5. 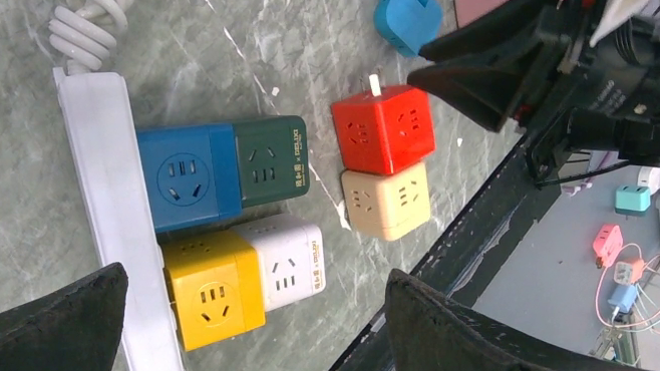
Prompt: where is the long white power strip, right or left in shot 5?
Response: left

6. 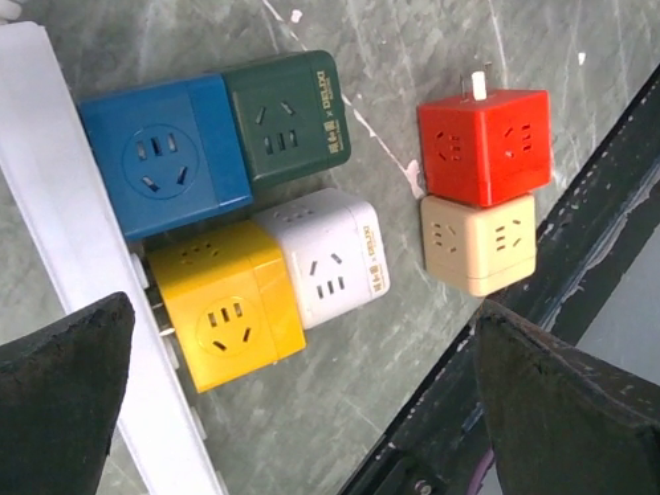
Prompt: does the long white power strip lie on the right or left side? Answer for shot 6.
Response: left

